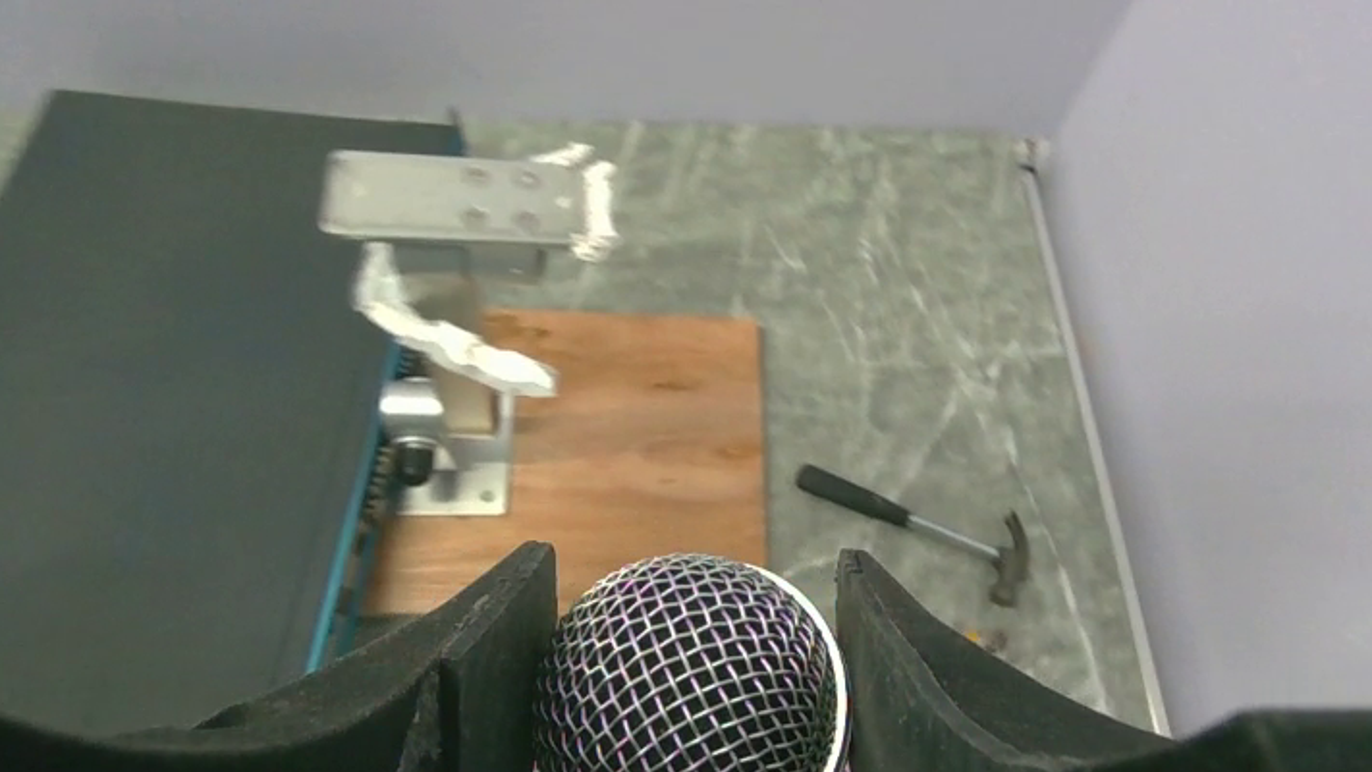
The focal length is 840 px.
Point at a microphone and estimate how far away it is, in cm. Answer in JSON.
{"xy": [693, 686], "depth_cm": 11.7}
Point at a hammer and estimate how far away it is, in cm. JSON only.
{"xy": [830, 487], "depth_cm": 57.9}
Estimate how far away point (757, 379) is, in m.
0.60
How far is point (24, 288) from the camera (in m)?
0.53
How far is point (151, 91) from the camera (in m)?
0.65
